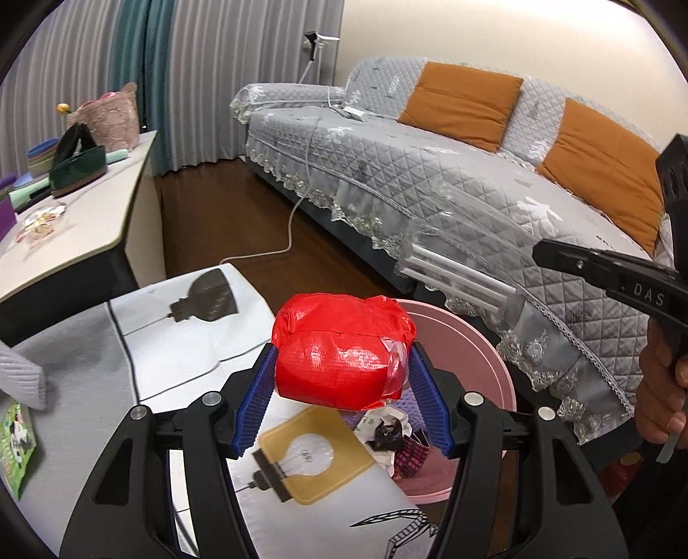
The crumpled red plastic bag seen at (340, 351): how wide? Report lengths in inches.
I'd estimate 2.3 in.

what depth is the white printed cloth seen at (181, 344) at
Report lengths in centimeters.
It's about 19.4 cm away.

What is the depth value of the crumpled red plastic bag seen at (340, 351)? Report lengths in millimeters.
Looks like 110 mm.

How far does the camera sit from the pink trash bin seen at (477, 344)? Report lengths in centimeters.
30.6 cm.

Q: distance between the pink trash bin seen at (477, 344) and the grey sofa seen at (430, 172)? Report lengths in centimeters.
35.7 cm

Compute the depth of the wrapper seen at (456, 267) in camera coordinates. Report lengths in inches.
It's roughly 19.9 in from the lens.

